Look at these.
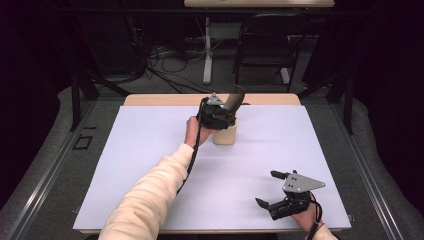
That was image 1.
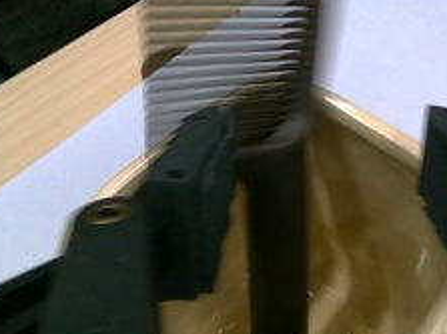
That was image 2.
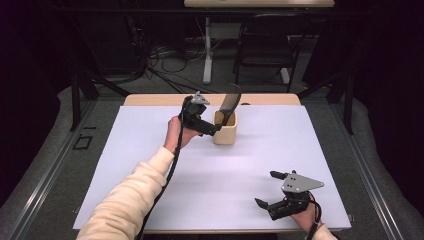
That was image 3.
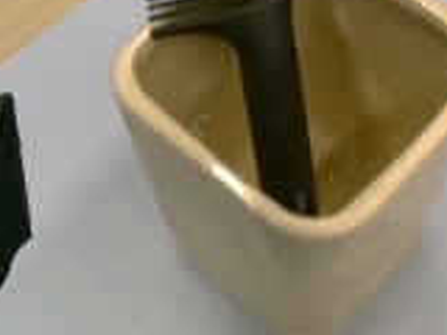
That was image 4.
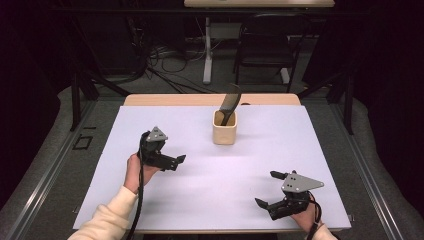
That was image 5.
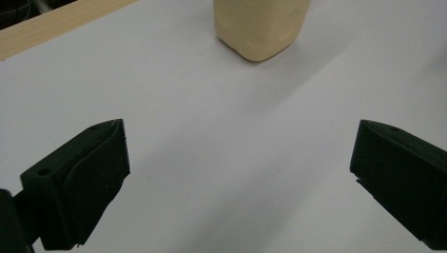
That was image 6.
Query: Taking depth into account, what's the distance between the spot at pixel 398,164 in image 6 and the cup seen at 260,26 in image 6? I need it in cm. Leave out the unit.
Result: 17.8
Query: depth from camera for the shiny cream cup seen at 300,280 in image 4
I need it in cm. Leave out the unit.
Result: 15.9
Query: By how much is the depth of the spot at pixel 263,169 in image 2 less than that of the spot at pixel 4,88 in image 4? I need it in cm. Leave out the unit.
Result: 20.6
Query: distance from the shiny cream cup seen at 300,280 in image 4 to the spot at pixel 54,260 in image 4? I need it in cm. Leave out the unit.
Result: 13.2
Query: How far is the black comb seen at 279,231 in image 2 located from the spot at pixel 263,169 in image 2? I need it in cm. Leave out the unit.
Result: 1.6
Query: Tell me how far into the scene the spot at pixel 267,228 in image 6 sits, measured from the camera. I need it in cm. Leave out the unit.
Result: 17.3
